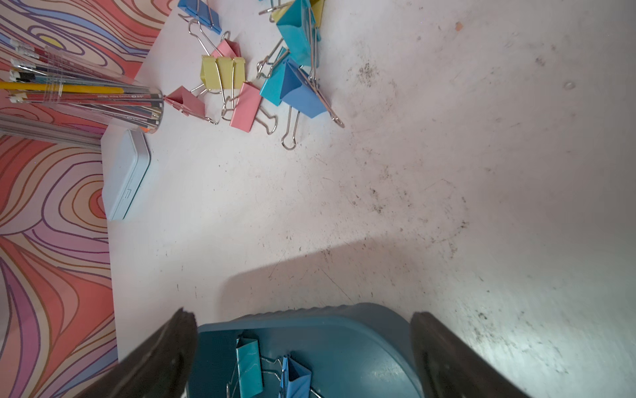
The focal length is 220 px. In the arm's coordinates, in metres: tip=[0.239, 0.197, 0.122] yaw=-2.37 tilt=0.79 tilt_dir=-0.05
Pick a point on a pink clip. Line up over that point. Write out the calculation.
Pink clip: pixel (246, 109)
Where the gripper would land: (385, 273)
Offset right in the image ≈ -0.159 m
Offset up in the image ≈ 0.165 m
Image right, in the arm's axes = (cos(yaw), sin(yaw)) = (cos(-2.37), sin(-2.37)) = (-0.717, -0.697)
Image up, in the arm's axes = (-sin(yaw), cos(yaw)) = (0.697, -0.717)
Move = offset right × image right + offset up × image up = -0.159 × (-0.717, -0.697) + 0.165 × (0.697, -0.717) = (0.229, -0.007) m
Target = tip + move = (0.239, 0.197) + (0.229, -0.007) = (0.468, 0.190) m
Length of the move = √(0.229² + (-0.007)²) = 0.229 m
Lined up before the move (within 0.02 m)? 0.229 ≥ 0.02, so no
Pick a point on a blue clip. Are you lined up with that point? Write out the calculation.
Blue clip: pixel (206, 15)
Where the gripper would land: (385, 273)
Offset right in the image ≈ -0.237 m
Offset up in the image ≈ 0.313 m
Image right, in the arm's axes = (cos(yaw), sin(yaw)) = (cos(-2.37), sin(-2.37)) = (-0.717, -0.697)
Image up, in the arm's axes = (-sin(yaw), cos(yaw)) = (0.697, -0.717)
Move = offset right × image right + offset up × image up = -0.237 × (-0.717, -0.697) + 0.313 × (0.697, -0.717) = (0.388, -0.059) m
Target = tip + move = (0.239, 0.197) + (0.388, -0.059) = (0.627, 0.138) m
Length of the move = √(0.388² + (-0.059)²) = 0.392 m
Lined up (within 0.02 m)? 0.392 ≥ 0.02, so no
